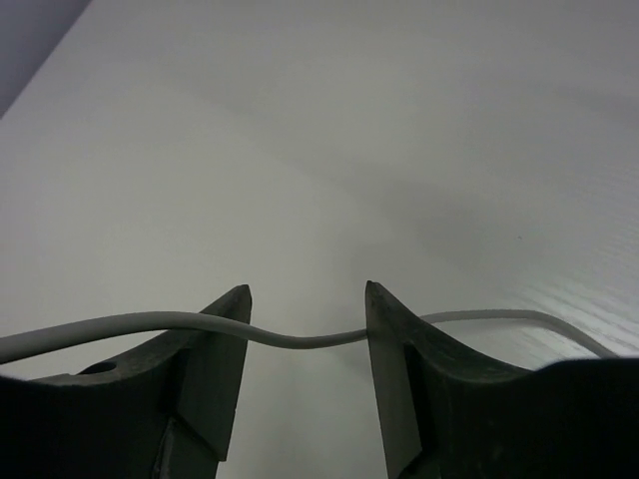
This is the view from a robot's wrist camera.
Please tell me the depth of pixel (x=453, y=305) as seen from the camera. 194 millimeters.
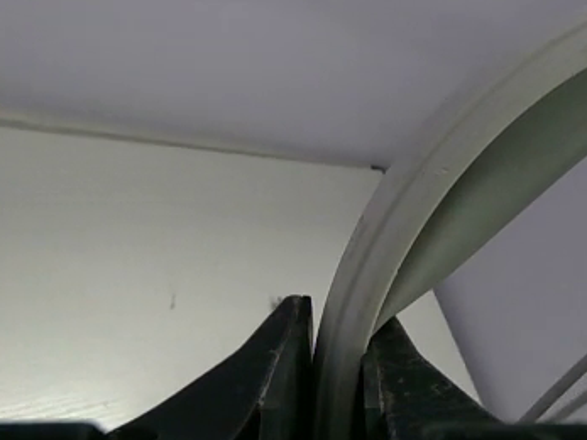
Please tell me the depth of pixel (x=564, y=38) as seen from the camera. 112 millimeters.
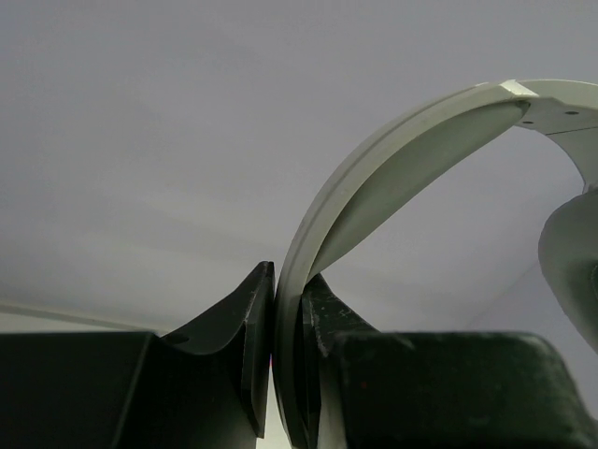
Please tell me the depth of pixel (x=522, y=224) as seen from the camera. 792 millimeters.
